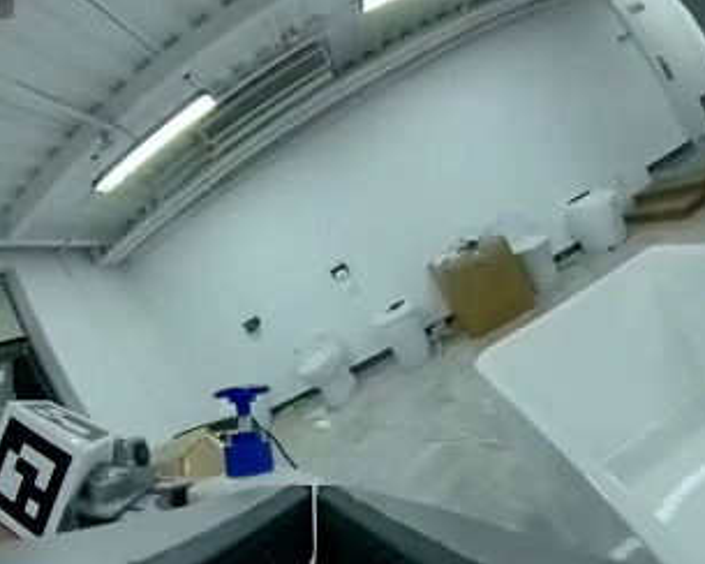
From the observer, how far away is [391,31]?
130.56 inches

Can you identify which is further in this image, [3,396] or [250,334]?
[250,334]

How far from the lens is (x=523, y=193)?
347.8 centimetres

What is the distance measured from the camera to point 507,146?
3456 millimetres

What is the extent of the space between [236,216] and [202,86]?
1.439m

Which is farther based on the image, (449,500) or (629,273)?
(449,500)

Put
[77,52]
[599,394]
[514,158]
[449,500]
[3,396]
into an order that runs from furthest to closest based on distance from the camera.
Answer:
[514,158], [3,396], [77,52], [449,500], [599,394]

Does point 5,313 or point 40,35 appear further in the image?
point 5,313

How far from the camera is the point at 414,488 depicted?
1426mm

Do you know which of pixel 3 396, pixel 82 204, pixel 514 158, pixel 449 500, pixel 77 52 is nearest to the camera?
pixel 449 500

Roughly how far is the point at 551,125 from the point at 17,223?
512.0 cm

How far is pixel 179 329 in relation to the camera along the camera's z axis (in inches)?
150.65

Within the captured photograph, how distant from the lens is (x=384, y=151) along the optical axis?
3560 mm

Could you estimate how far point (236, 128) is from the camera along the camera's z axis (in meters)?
3.060

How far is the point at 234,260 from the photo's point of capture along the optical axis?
3.746 m

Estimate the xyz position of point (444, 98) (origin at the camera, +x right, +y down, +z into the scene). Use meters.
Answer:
(0.979, -1.915, 3.472)

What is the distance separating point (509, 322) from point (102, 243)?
4.253 metres

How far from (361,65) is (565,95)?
2.208 m

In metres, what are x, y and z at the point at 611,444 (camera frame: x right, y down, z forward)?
(0.807, 0.476, 0.893)

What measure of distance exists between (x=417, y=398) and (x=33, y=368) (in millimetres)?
3232

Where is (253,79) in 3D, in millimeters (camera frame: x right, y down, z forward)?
(-811, -1746, 2742)

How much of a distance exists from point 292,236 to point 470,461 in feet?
9.366

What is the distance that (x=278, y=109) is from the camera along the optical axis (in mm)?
3106
